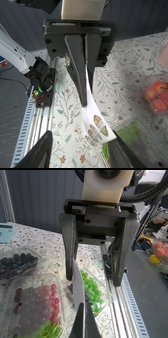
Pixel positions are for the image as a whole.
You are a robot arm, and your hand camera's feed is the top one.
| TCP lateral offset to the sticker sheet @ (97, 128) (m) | 0.015 right |
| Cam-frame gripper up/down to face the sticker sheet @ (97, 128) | up |
